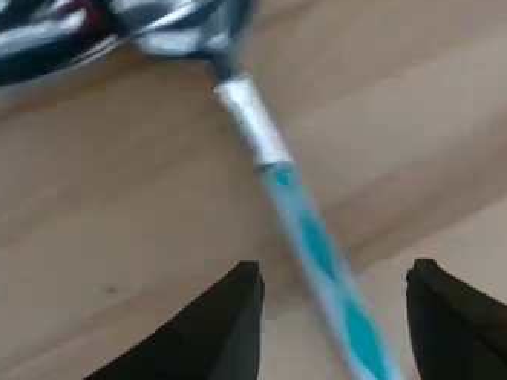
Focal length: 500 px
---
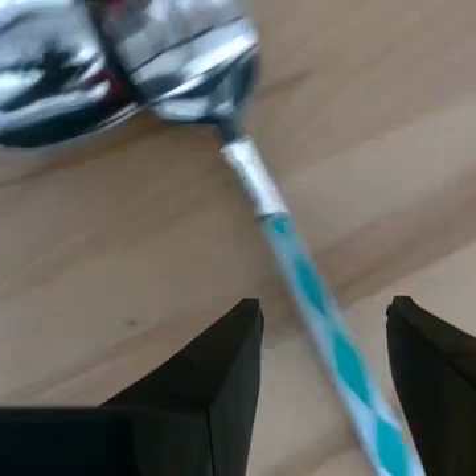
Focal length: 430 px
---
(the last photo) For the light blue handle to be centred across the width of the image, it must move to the left.
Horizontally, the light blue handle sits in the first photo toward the right.
